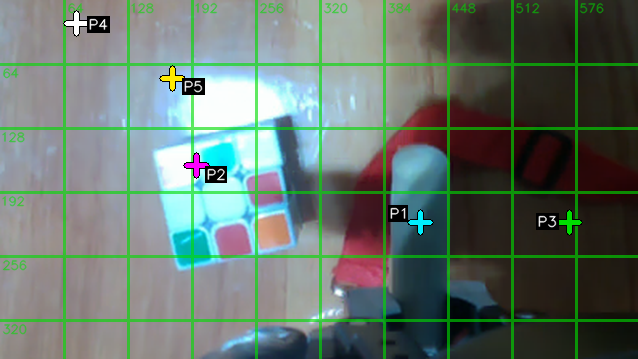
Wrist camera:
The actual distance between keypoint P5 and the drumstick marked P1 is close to 0.231 m.
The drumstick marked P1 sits 0.165 m from the camera.
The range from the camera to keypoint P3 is 0.373 m.
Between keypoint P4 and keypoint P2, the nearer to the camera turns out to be keypoint P2.
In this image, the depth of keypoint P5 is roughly 0.366 m.
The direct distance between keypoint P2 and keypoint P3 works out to 0.190 m.
